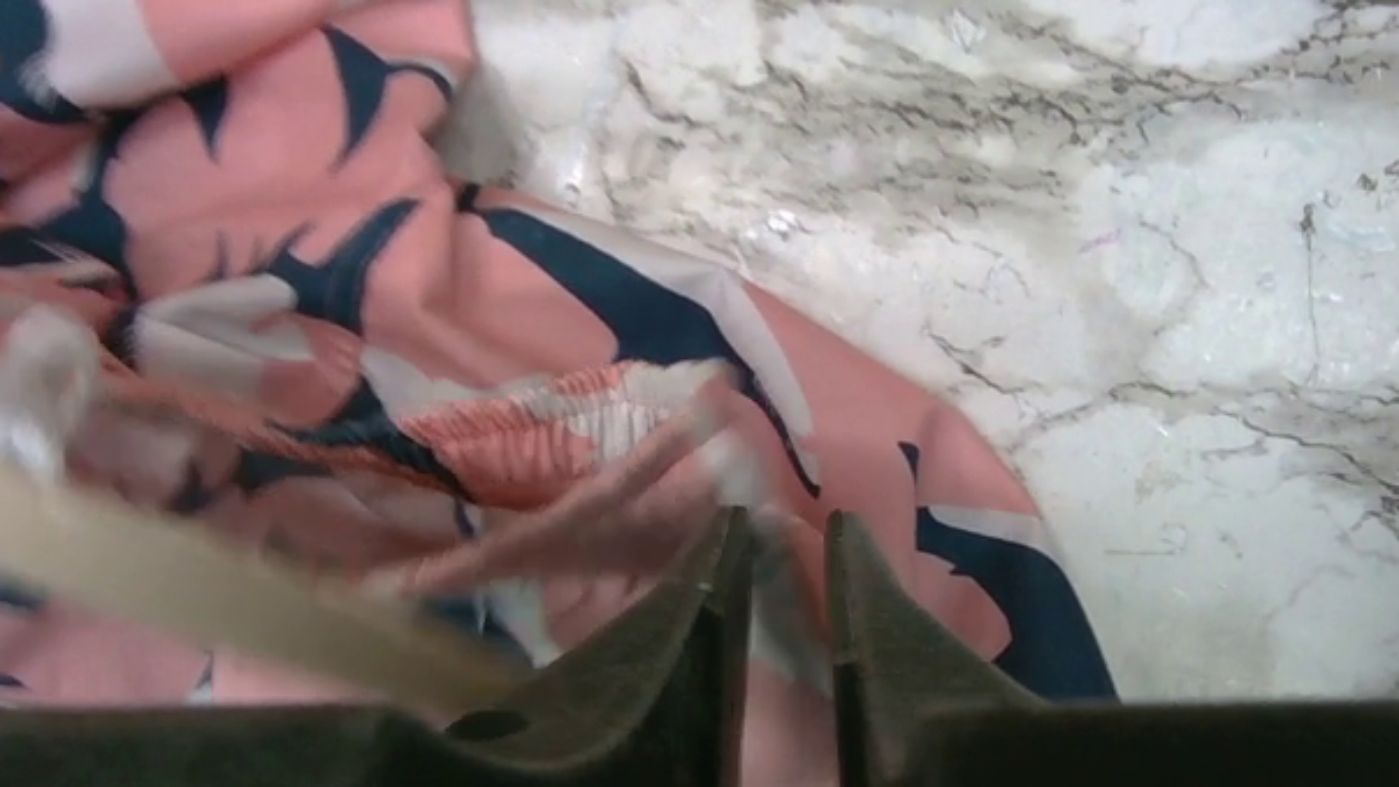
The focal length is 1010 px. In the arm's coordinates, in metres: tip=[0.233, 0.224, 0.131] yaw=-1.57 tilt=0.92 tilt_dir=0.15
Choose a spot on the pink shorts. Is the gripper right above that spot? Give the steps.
Pink shorts: at (189, 214)
Going straight down, the gripper lands at: (883, 498)
Error right in the picture ≈ -0.200 m
Error up in the picture ≈ 0.080 m
Picture right, in the arm's axes = (cos(yaw), sin(yaw)) = (cos(-1.57), sin(-1.57)) = (0.001, -1.000)
Picture up, in the arm's axes = (-sin(yaw), cos(yaw)) = (1.000, 0.001)
Move = error right × picture right + error up × picture up = -0.200 × (0.001, -1.000) + 0.080 × (1.000, 0.001) = (0.080, 0.200) m
Goal = tip + move = (0.233, 0.224) + (0.080, 0.200) = (0.313, 0.424) m
Distance to move = √(0.080² + 0.200²) = 0.215 m
Lined up (within 0.02 m)? 0.215 ≥ 0.02, so no
